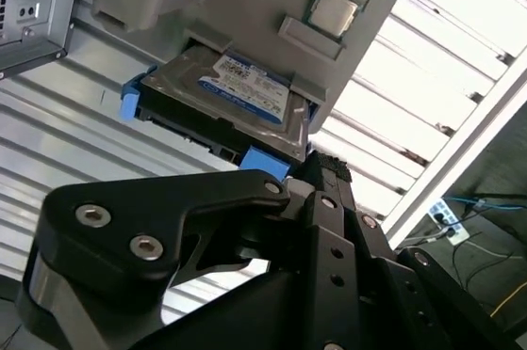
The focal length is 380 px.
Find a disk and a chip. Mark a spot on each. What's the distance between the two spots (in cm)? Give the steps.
Disk: pixel (237, 90), depth ≈ 25.5 cm
Chip: pixel (332, 11), depth ≈ 30.3 cm
Gap in the image plane ≈ 10.5 cm
Depth gap = 30.3 - 25.5 = 4.8 cm
Total distance = sqrt(gap in the image plane^2 + depth gap^2) = sqrt(10.5^2 + 4.8^2) = 11.5 cm
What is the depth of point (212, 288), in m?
0.50
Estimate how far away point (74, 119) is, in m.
0.38
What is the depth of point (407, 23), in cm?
32.2
